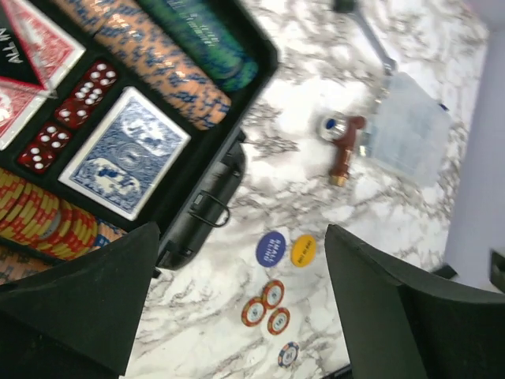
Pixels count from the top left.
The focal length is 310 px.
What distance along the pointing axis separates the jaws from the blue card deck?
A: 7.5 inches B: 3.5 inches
B
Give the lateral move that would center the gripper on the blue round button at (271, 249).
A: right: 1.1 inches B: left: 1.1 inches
A
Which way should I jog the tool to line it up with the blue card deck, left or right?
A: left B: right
A
